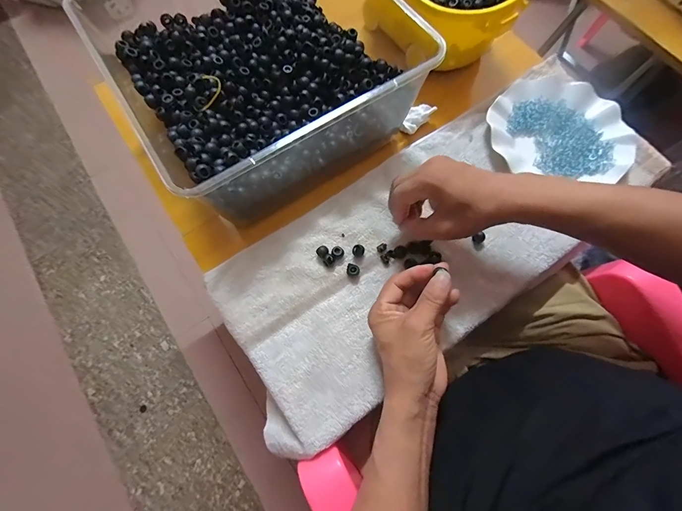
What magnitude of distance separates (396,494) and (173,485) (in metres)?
0.725

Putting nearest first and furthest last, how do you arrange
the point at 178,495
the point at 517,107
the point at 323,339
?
the point at 323,339 < the point at 517,107 < the point at 178,495

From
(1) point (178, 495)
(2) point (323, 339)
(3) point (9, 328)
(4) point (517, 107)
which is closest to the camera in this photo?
(2) point (323, 339)

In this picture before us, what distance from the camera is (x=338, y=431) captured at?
0.338 metres

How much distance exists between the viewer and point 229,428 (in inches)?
31.93

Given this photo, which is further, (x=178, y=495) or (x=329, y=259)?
(x=178, y=495)

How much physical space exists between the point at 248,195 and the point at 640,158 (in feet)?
1.736

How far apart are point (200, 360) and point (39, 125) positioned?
3.296 ft

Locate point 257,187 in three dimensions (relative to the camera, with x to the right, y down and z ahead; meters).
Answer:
(-0.091, -0.074, 0.349)

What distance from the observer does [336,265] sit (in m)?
0.396

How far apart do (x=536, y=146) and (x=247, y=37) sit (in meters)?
0.416

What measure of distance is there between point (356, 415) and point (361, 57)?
0.421 m

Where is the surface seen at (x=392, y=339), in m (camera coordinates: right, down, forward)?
(0.049, 0.079, 0.301)

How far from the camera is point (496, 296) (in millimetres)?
384

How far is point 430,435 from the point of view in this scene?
11.75 inches

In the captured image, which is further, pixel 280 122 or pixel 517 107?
pixel 517 107

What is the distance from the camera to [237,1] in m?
0.410

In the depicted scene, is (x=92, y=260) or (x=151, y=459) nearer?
(x=151, y=459)

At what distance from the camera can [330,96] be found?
41.3 cm

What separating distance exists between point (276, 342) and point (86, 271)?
2.842 feet

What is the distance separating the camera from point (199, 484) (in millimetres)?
752

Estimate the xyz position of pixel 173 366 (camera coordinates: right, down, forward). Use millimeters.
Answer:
(-440, 290, 840)

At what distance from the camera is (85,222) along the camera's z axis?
97.8 centimetres
